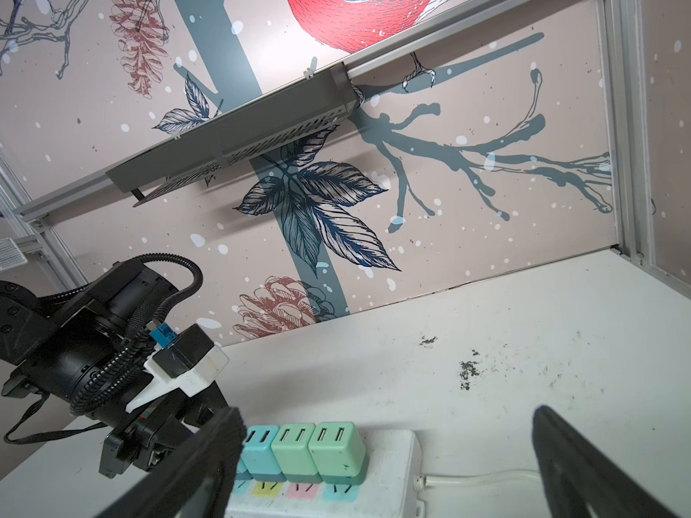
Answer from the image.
How far is the teal socket located at (290,450) from the tool's pointing line, up or down, in the wrist camera image?
(A) 0.175m down (B) 0.175m up
A
Estimate the distance from the camera to the plug located at (337,446).
(A) 0.249m (B) 0.125m (C) 0.496m
A
Must the jaws be moved left so they line up with the teal socket located at (290,450)?
(A) Yes (B) No
A
How far must I push the gripper forward so the fingertips line up with the teal socket located at (290,450)?
(A) 0.097m (B) 0.152m
A
Horizontal and vertical move so the jaws point at the plug located at (337,446)?
(A) 0.040m to the right and 0.162m down (B) 0.040m to the left and 0.162m down (C) 0.040m to the right and 0.162m up (D) 0.040m to the left and 0.162m up
B
